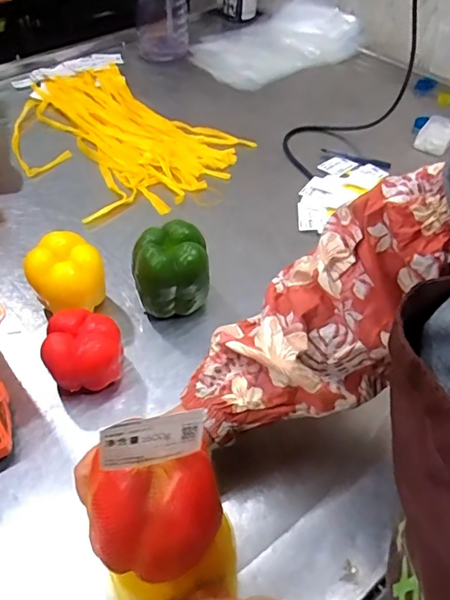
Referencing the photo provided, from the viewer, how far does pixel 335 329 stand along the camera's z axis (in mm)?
408

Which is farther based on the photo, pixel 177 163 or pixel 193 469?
pixel 177 163

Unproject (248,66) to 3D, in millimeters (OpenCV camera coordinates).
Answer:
(48, -503, 1074)

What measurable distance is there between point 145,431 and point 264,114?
0.780 metres

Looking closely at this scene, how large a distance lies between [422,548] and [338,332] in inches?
7.72

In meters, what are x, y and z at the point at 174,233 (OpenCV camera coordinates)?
(-0.058, -0.074, 0.544)

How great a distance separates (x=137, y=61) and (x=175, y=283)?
0.715m

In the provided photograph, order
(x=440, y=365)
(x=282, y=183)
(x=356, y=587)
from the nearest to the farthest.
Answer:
(x=440, y=365), (x=356, y=587), (x=282, y=183)

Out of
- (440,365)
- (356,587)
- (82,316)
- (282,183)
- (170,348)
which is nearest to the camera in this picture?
(440,365)

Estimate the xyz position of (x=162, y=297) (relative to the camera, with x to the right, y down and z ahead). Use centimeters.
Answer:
(-7.1, -0.3, 54.3)

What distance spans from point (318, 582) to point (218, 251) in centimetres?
41.3

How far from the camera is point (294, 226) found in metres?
0.707

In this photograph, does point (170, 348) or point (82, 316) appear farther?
point (170, 348)

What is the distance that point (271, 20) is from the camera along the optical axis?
1.168 meters

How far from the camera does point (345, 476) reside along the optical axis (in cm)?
46.7

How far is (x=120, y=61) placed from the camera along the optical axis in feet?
3.403

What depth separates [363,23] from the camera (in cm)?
105.2

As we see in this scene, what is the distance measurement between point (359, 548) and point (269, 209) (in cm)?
47.3

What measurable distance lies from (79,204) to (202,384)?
0.415 m

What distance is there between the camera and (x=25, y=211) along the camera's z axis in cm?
69.7

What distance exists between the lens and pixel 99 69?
3.223 feet

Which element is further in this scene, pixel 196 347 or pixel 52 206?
pixel 52 206

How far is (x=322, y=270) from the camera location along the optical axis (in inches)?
15.75
